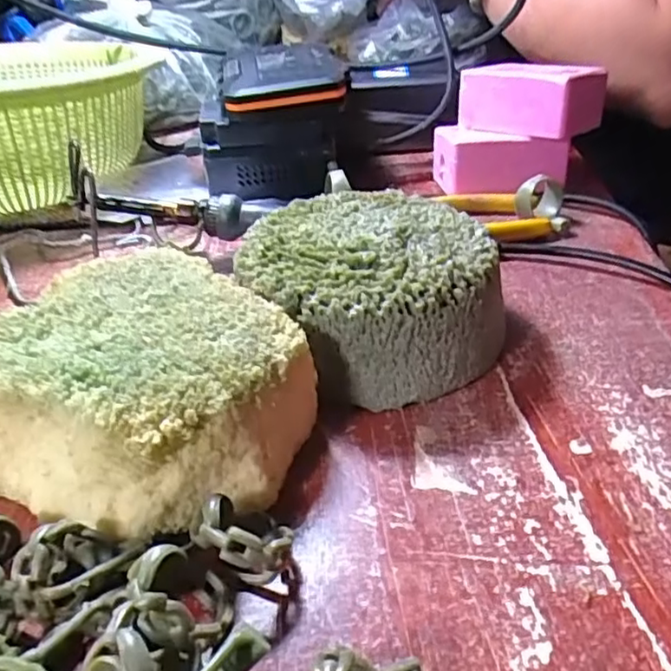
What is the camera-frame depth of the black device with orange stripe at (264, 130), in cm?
40.1
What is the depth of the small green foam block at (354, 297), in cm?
25.5
